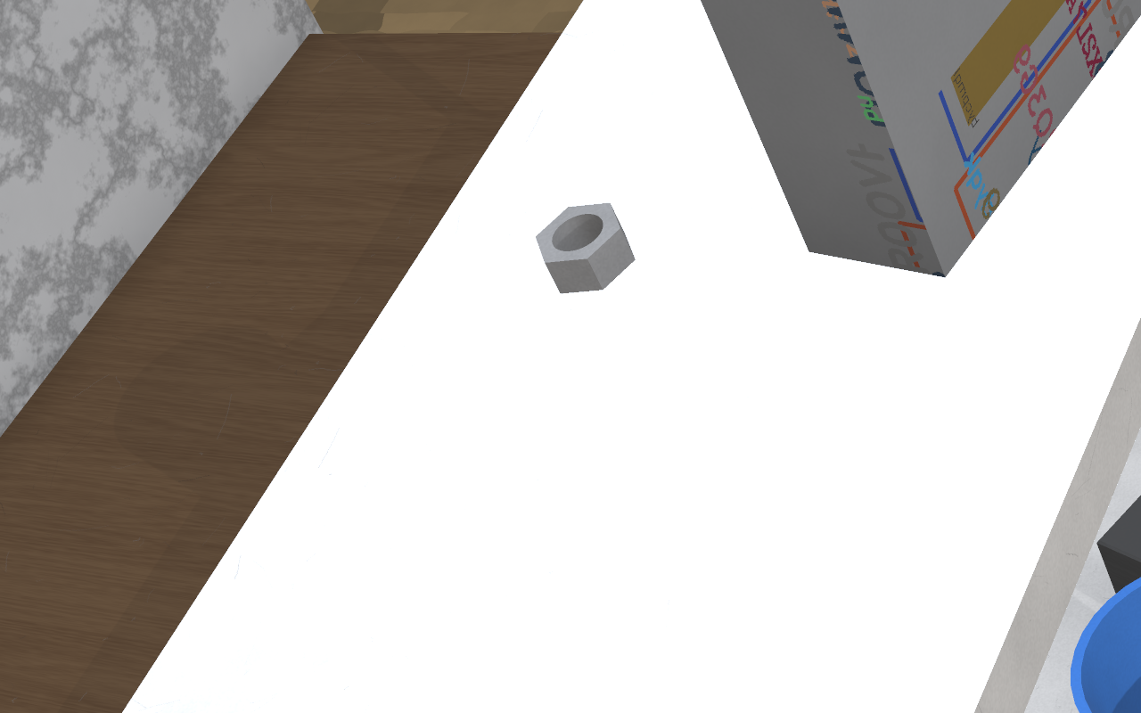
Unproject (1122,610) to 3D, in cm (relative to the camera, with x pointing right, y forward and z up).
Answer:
(15.5, 77.8, -7.1)

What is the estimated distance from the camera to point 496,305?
2.136 ft

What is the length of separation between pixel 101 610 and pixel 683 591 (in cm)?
104.4

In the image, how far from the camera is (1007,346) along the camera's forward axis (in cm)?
57.4

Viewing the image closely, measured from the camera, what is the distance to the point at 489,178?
0.69 metres

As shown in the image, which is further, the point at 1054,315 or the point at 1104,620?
the point at 1104,620

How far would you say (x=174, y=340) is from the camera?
1.72 meters

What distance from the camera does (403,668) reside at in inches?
22.53

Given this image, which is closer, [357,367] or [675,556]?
[675,556]

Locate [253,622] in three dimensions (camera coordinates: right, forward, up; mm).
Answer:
(-69, 601, -58)

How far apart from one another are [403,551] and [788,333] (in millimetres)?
96

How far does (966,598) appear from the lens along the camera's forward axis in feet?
1.73

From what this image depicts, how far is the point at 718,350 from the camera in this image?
1.996 ft

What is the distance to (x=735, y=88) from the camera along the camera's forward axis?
26.71 inches

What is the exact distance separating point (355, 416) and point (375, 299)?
1.04 meters

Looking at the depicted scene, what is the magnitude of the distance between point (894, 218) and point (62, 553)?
109.0 centimetres

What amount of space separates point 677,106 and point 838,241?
87mm

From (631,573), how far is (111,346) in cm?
121.8

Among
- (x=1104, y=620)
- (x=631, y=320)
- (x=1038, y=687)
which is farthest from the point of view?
(x=1038, y=687)

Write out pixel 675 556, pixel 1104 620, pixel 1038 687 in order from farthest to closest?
pixel 1038 687 → pixel 1104 620 → pixel 675 556

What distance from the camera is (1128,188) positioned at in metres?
0.60

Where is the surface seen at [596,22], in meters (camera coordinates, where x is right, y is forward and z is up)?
(0.007, 0.724, 0.087)
